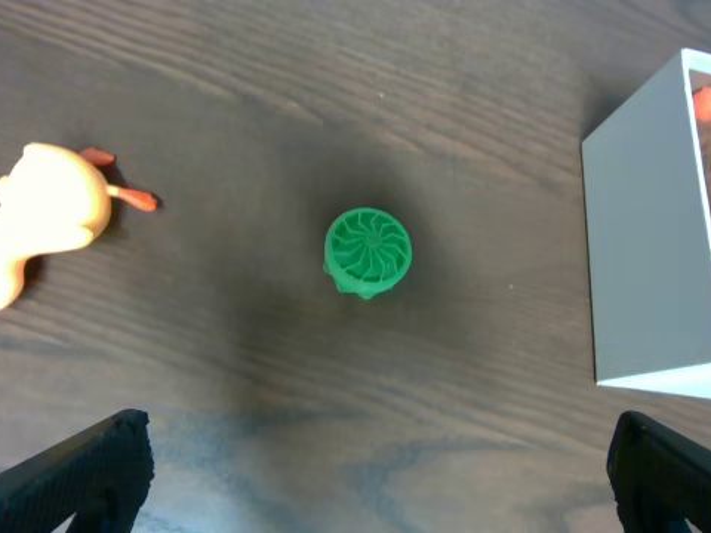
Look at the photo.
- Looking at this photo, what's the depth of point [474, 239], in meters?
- 0.324m.
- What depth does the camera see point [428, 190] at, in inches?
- 13.0in.
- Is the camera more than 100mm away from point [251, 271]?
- Yes.
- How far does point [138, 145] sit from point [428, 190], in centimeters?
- 19.0cm.
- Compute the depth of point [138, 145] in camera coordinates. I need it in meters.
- 0.306m.
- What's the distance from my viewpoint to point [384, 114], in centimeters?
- 34.4cm.
